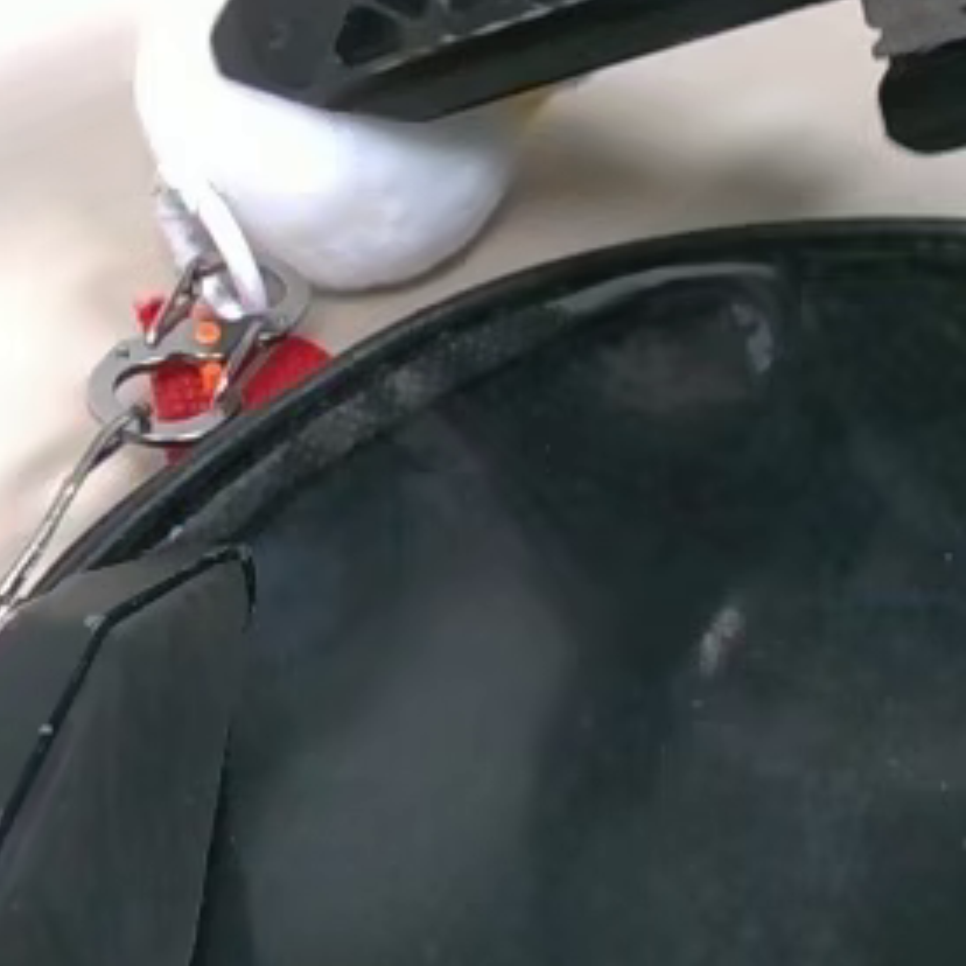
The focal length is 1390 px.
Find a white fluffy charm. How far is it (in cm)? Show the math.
Location: (362, 201)
Endpoints: (146, 128), (493, 209)
Size in the image = sqrt((493 - 146)^2 + (209 - 128)^2) = 356 px
Real size: about 3.7 cm
Distance = focal length * real size / size in the image = 1390 * 3.7 / 356 = 14.4 cm
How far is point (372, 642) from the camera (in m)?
0.11
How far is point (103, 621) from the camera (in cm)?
7.7
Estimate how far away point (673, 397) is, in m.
0.13
